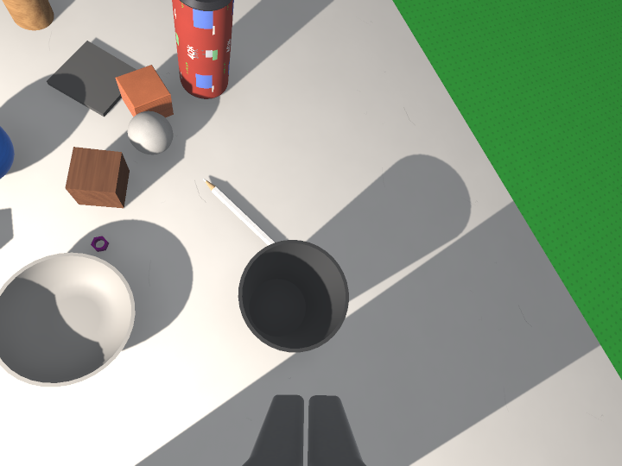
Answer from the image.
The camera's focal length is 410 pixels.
Give an estimate of the distance between the pencil located at (240,213) and the bowl located at (64,319). Give it in centimetres.
Roughly 18.6 cm.
Distance of the can located at (203,45) from camera < 70 cm? Write 1 for yes and 0 for no.
1
Any idea how far the nut located at (97,240) is from the block located at (98,178)? Give it in centimetres.
Roughly 6.1 cm.
Please report the distance between the lens and the cube located at (145,91). Give it in centimetres.
Roughly 40.9 cm.
Estimate the camera's range to the pencil located at (240,213). Give it in centimetres.
Roughly 42.7 cm.
